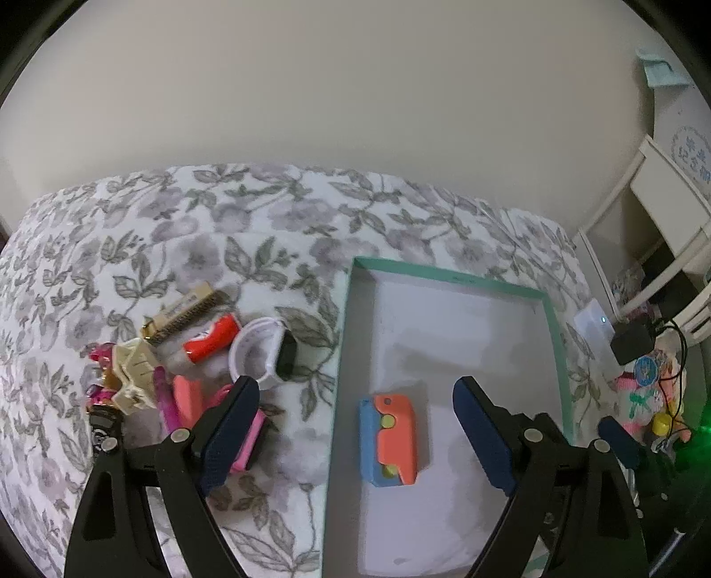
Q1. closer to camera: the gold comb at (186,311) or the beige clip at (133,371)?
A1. I'd say the beige clip.

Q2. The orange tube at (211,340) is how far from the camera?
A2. 0.195 m from the camera.

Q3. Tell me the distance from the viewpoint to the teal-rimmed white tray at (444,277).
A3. Maybe 0.256 m.

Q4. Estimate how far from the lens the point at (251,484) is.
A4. I'd say 0.163 m.

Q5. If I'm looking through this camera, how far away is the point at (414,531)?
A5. Approximately 0.156 m.

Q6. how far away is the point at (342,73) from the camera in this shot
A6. Somewhere near 0.252 m.

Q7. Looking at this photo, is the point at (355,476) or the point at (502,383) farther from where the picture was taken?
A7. The point at (502,383), I'd say.

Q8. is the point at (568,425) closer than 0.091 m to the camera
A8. no

